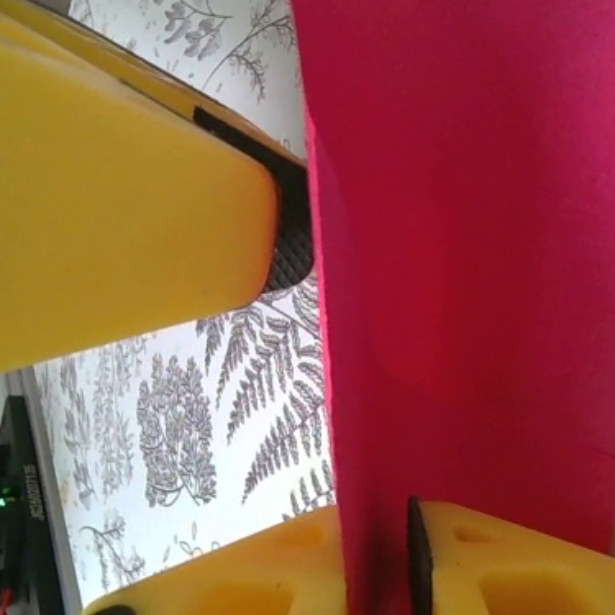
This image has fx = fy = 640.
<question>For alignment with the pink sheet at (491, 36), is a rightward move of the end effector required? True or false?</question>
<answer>true</answer>
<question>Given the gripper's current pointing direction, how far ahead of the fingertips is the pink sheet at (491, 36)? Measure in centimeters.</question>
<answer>The approach-axis offset between the TCP and the pink sheet at (491, 36) is 3.7cm.</answer>
